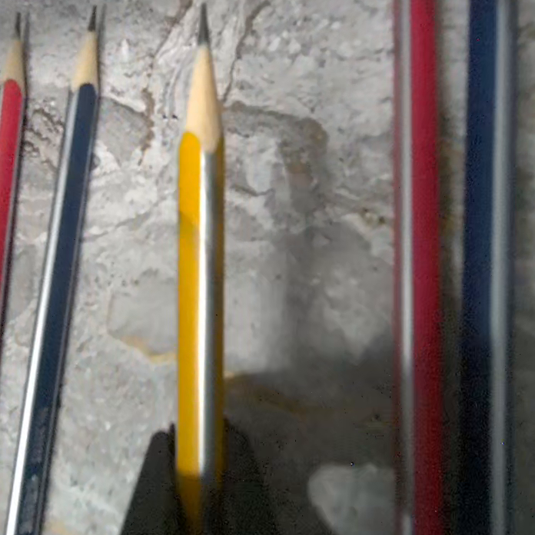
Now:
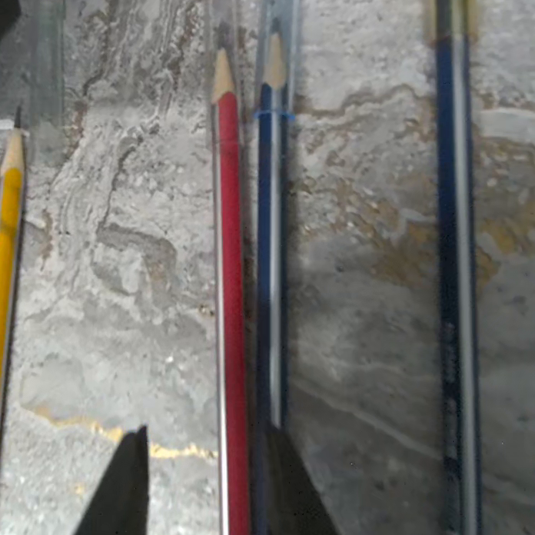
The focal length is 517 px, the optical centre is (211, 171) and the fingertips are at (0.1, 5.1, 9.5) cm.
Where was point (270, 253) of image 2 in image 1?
[495, 124]
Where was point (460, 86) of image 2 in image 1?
out of view
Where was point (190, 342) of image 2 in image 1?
[347, 259]
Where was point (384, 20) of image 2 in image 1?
out of view
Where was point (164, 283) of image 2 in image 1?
[309, 179]
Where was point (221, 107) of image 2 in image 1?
out of view
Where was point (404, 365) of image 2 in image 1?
out of view
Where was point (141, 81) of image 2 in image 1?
out of view
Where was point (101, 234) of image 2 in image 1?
[219, 116]
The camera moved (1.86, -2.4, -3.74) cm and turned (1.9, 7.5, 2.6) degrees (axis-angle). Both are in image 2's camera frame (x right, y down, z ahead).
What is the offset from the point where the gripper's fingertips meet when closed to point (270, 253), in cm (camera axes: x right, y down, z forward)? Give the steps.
Match in image 1: (495, 124)
Lens distortion: small
With the camera's turn undone = (495, 124) rotated by (-1.9, -7.5, -2.6) degrees = (410, 133)
Parallax in x = 410 - 270 = 140 px
Pixels from centre = 410 - 211 = 199 px
Depth = (focal length * move right - pixels from centre * move ahead) / parallax = (517 * 1.86 - 199 * (-3.74)) / 140 = (961.62 - (-744.26)) / 140 = 1705.88 / 140 = 12.2 cm
Right of the camera = (x - centre x) * depth / focal length = (270 - 211) * 12.2 / 517 = 1.4 cm
Down from the camera = (y - centre y) * depth / focal length = (253 - 171) * 12.2 / 517 = 1.9 cm
From the fingertips = (right, down, depth) - fingertips = (1.4, 1.9, 12.2) - (0.1, 5.1, 9.5) = (1.3, -3.2, 2.7) cm
Would the fingertips close on that exact spot? no
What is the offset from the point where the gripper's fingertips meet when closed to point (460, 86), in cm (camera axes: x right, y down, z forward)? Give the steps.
Match in image 1: out of view, so can't triangulate
Depth by eye ~ 11.3 cm
Right of the camera ~ 5.5 cm
Down from the camera ~ -1.7 cm
From the fingertips = (right, down, depth) - fingertips = (5.5, -1.7, 11.3) - (0.1, 5.1, 9.5) = (5.4, -6.8, 1.8) cm
Would the fingertips close on that exact spot? no
